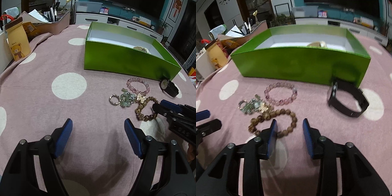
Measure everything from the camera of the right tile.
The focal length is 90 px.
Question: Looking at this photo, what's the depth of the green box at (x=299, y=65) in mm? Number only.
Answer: 143

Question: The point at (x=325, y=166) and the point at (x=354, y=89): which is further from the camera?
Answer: point at (x=354, y=89)

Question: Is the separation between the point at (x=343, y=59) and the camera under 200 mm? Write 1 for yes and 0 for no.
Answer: 1

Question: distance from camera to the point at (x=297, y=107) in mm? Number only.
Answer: 146

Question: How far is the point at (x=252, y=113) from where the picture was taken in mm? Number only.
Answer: 151

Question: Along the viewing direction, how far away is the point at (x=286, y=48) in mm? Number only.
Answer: 123

